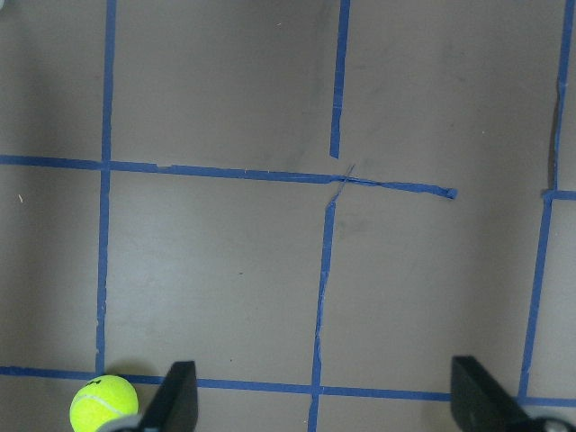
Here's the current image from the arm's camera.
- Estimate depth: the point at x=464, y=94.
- Maybe 44.3 centimeters.
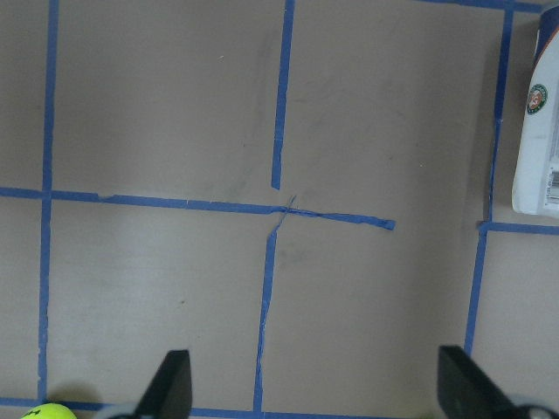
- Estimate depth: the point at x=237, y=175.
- Maybe 43.9 centimeters.
